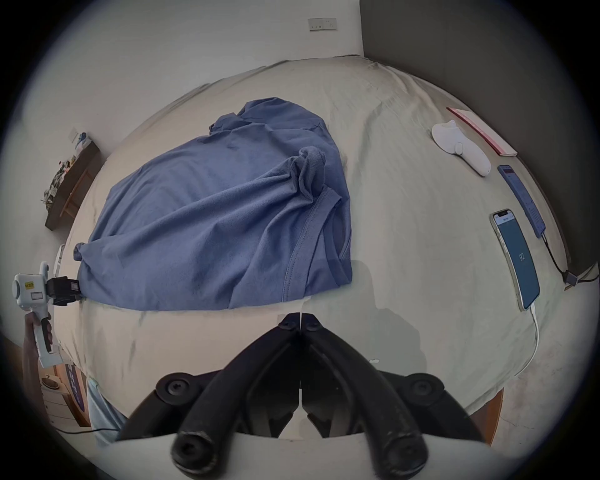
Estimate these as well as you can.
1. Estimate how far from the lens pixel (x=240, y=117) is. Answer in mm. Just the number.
276
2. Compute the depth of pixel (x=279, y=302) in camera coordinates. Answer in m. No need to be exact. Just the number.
0.15
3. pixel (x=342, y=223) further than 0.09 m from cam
Yes
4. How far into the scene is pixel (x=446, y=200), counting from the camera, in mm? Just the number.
173
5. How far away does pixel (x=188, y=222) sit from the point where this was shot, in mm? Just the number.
199
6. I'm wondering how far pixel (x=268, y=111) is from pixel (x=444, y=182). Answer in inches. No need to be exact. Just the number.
13
